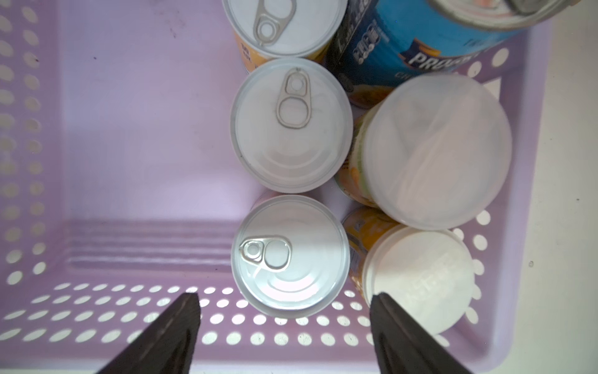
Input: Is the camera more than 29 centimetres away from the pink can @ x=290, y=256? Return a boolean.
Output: False
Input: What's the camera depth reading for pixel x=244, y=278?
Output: About 13.7 centimetres.
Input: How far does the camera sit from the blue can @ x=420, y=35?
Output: About 9.3 centimetres.
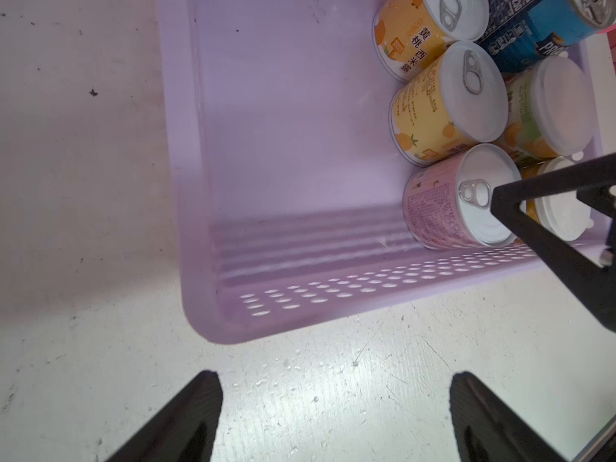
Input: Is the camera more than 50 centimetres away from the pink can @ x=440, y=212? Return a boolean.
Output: False
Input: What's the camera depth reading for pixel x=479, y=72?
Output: About 20.9 centimetres.
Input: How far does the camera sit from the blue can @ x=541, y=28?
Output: About 19.9 centimetres.
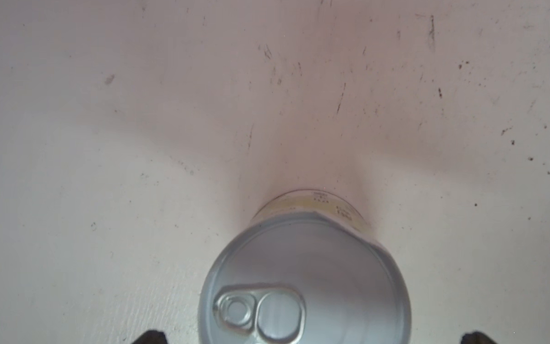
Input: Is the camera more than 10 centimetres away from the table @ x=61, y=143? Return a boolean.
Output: True
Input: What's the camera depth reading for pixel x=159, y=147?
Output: About 17.5 centimetres.
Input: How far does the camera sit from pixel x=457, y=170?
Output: About 15.5 centimetres.
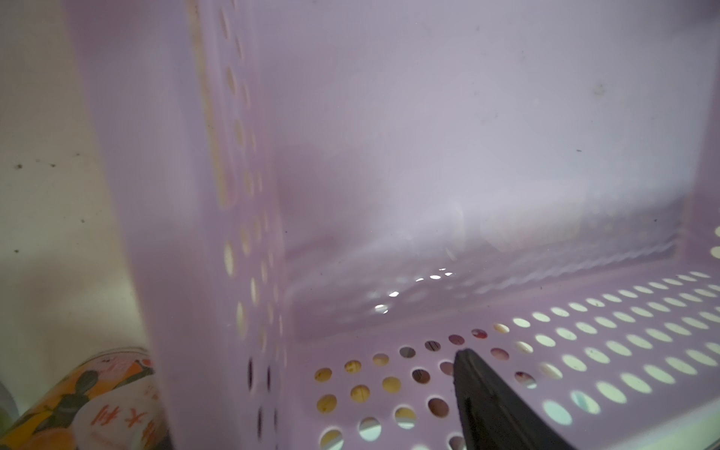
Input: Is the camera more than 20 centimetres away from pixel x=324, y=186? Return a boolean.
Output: False
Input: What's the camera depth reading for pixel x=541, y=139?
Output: About 15.1 centimetres.
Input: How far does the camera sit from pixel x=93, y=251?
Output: About 12.0 centimetres.
